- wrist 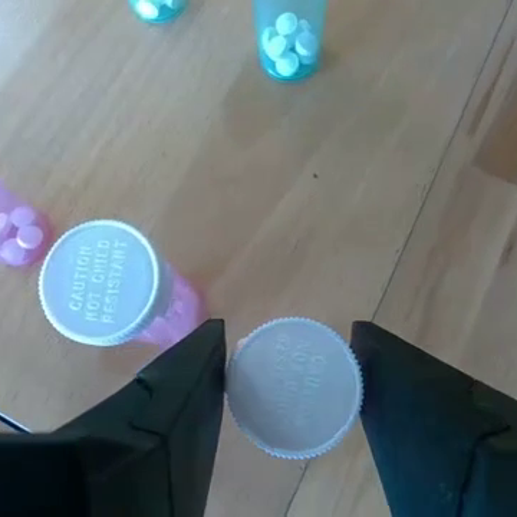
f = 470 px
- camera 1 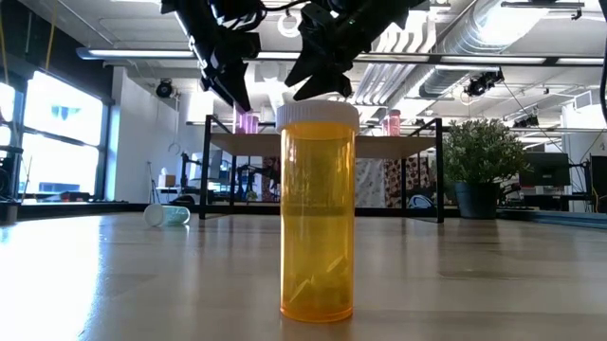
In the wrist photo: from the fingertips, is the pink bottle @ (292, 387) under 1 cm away Nope.
